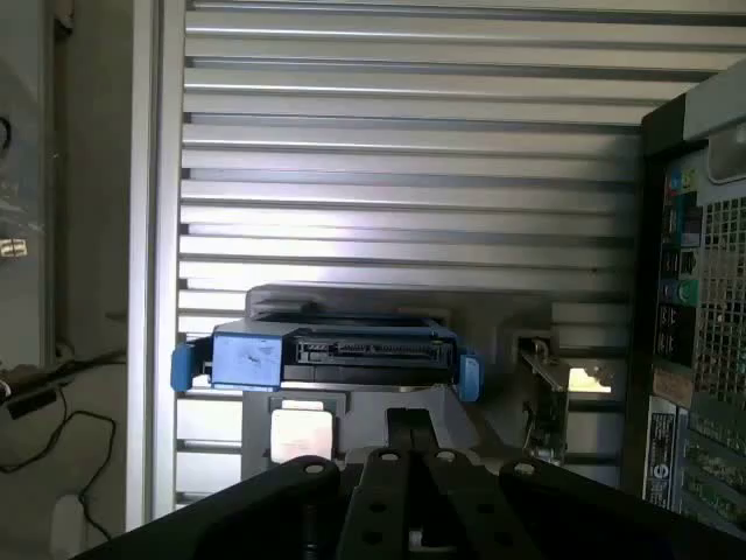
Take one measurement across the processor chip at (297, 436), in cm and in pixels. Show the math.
Actual span ≈ 4.2 cm
Opposite edges: (271, 436), (332, 436)
Span in pixels = 332 − 271 = 61 px
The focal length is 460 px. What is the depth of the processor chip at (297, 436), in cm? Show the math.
Distance from the camera = focal length × actual span / span in pixels = 460 × 4.2 / 61 = 31.7 cm
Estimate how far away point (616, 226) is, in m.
0.322
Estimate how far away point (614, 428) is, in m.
0.328
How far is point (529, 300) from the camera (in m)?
0.325
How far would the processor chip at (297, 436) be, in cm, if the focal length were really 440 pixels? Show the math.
Distance from the camera = focal length × actual span / span in pixels = 440 × 4.2 / 61 = 30.3 cm
